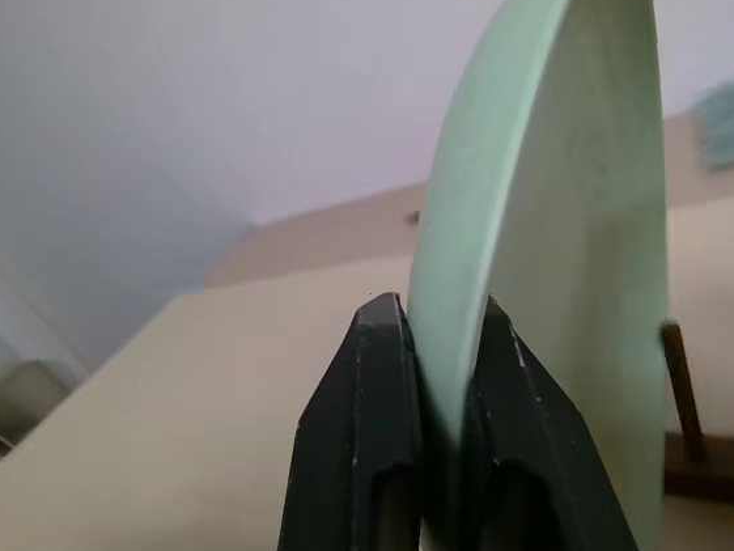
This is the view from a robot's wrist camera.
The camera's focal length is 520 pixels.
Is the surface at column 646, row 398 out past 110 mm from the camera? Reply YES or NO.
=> YES.
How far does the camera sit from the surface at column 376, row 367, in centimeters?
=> Approximately 6.6 cm.
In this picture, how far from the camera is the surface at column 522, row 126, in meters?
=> Approximately 0.063 m.
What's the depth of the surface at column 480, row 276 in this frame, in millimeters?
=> Approximately 63 mm.
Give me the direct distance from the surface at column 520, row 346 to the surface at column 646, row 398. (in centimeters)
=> Approximately 15.9 cm.
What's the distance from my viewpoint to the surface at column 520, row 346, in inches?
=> Approximately 2.7 in.
